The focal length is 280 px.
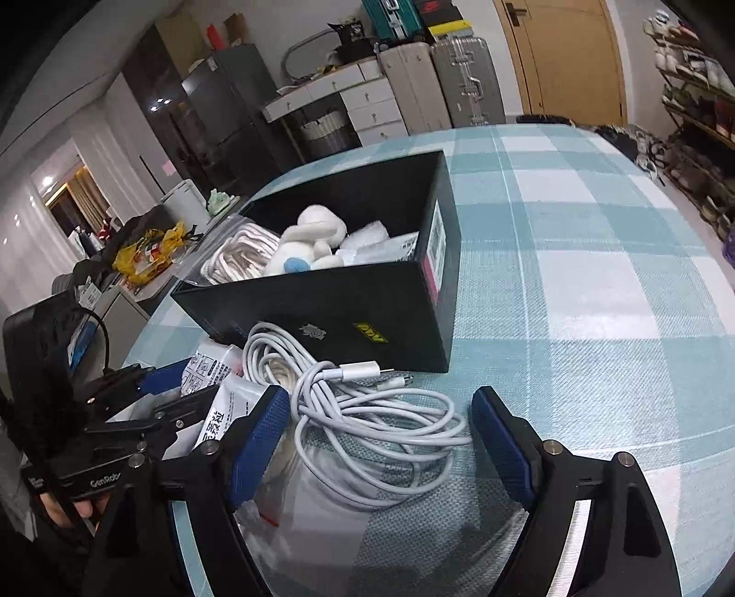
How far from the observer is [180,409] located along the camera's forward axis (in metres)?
0.13

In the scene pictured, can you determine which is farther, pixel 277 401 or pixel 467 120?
pixel 467 120

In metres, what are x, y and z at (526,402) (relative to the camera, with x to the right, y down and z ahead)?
(0.069, 0.041, 0.118)

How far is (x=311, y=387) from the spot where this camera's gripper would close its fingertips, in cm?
3.4

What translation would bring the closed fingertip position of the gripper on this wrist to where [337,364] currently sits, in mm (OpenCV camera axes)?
(-27, -9, 38)

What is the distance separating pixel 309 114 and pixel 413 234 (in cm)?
245.4

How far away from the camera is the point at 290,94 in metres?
1.45

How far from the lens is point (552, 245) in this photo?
0.573ft

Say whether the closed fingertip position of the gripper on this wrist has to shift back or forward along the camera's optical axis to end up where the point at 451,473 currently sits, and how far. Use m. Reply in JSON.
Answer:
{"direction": "back", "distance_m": 0.020}

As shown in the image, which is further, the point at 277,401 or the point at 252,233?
the point at 252,233

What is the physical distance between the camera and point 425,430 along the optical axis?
11.2 cm

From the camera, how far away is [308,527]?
0.11 m

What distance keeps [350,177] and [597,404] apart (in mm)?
210

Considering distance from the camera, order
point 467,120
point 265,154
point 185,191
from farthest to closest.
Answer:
point 265,154
point 467,120
point 185,191

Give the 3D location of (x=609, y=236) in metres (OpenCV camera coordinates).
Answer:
(0.180, -0.064, 0.161)

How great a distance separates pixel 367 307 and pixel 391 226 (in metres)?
0.12

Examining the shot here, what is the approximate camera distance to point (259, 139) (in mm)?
1761

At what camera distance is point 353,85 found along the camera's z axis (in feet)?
4.46

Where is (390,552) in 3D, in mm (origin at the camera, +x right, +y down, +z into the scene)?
(4, 103, 92)

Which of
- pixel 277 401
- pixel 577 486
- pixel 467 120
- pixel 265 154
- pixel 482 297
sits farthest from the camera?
pixel 265 154

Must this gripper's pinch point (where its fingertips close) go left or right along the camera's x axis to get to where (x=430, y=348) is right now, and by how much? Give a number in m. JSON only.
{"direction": "right", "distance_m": 0.022}

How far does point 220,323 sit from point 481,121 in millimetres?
1846

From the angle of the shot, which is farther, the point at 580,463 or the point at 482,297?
the point at 482,297

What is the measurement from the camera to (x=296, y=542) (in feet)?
0.34

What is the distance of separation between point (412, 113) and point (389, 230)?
5.812 ft

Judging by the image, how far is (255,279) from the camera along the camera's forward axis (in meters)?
0.12

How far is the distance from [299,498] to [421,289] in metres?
0.12
